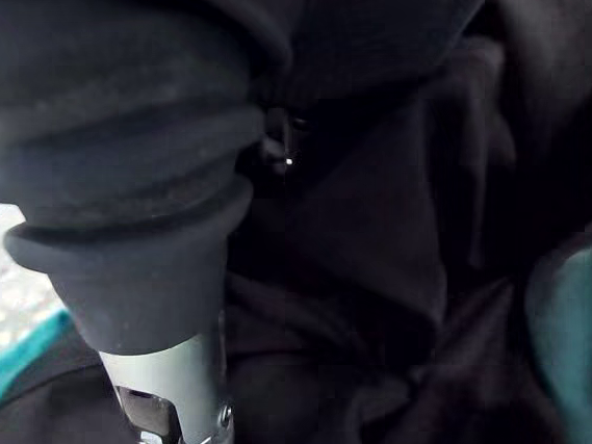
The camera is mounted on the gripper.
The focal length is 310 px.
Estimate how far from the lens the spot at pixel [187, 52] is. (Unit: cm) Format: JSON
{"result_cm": 6.0}
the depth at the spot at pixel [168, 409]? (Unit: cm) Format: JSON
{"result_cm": 6.6}
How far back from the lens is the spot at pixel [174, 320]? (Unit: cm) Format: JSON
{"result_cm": 6.2}
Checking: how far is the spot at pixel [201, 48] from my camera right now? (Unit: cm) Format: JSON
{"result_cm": 6.2}
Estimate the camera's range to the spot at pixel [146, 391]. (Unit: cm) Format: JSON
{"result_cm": 6.2}
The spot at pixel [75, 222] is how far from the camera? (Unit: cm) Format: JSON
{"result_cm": 6.2}
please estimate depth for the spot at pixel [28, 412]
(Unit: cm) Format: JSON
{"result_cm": 9.1}
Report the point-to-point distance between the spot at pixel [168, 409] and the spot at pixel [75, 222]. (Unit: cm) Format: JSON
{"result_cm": 4.4}
